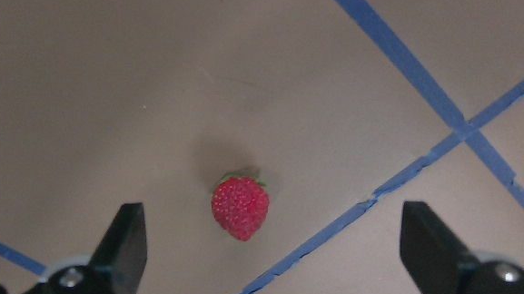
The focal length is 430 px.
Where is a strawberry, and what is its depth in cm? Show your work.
Position in the image: (240, 201)
Edge pixels: (224, 228), (255, 179)
Span in the image = sqrt((255 - 224)^2 + (228 - 179)^2) = 58 px
True span ≈ 3.0 cm
Depth = focal length * true span / span in the image = 430 * 3.0 / 58 = 22.2 cm
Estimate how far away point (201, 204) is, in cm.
24.6
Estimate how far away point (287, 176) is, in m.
0.242
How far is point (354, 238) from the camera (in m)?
0.270
